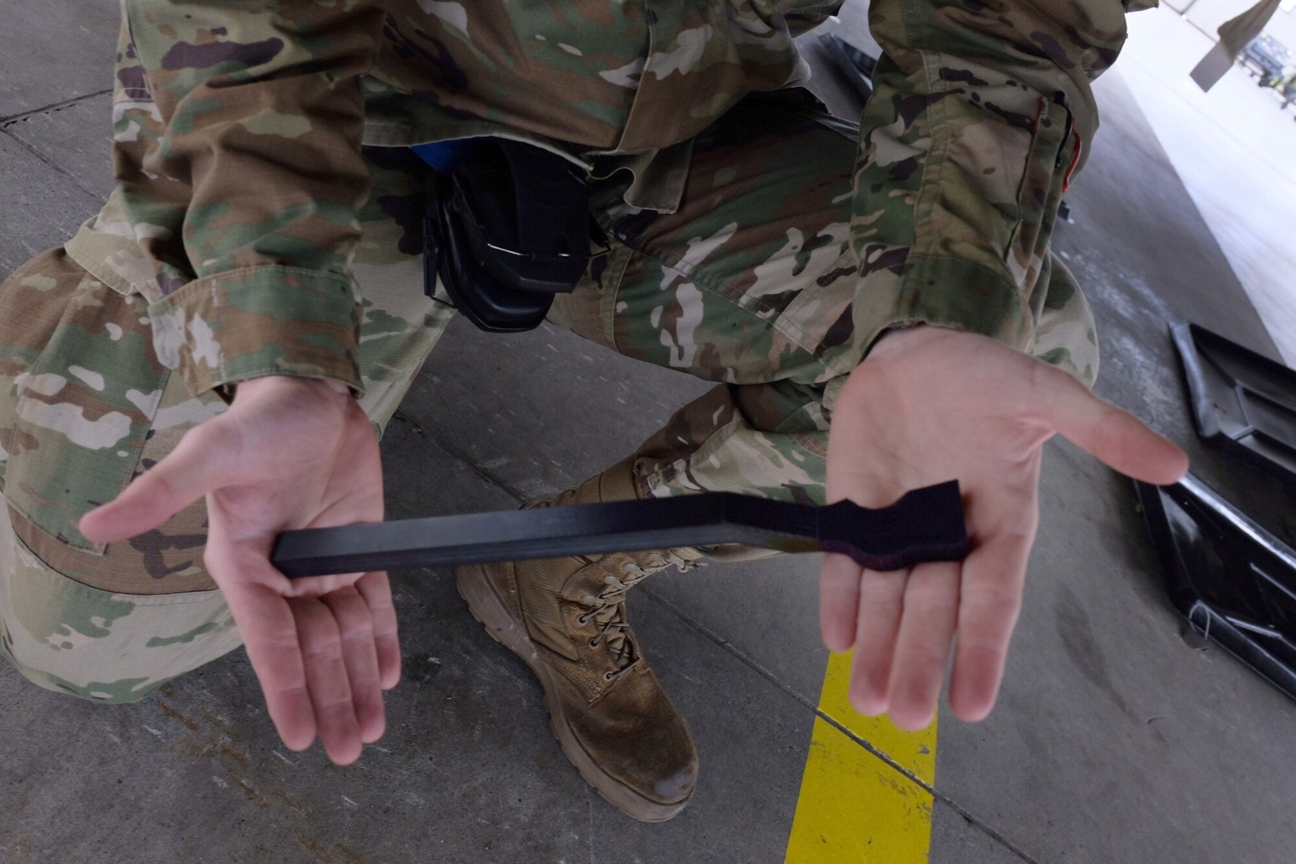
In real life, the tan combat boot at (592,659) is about 0.311 meters long.
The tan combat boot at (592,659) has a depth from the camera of 0.996 meters.
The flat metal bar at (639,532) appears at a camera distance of 0.662 meters.
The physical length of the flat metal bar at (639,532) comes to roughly 0.414 meters.
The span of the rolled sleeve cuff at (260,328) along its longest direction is 0.124 meters.
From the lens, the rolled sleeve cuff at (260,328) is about 0.651 meters away.
